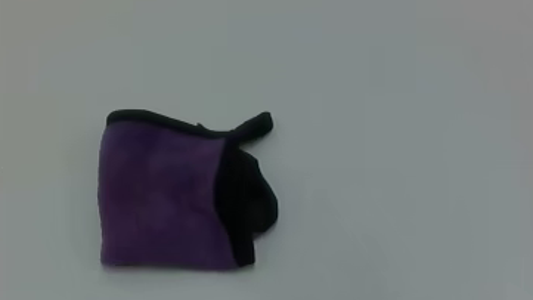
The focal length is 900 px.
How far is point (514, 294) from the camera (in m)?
0.556
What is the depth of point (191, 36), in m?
0.665
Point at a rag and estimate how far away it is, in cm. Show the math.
Pixel: (185, 192)
Edges: (97, 188), (273, 192)
Apparent size = sqrt((273 - 97)^2 + (192 - 188)^2) = 176 px
True size: about 11.2 cm
Distance = focal length * true size / apparent size = 900 * 11.2 / 176 = 57.3 cm
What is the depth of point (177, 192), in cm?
56.9
